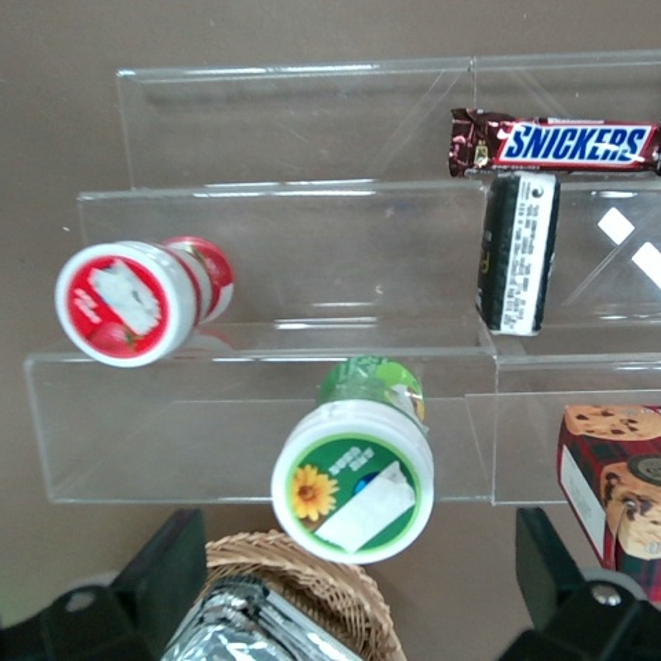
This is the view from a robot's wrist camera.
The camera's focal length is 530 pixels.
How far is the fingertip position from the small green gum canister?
21 mm
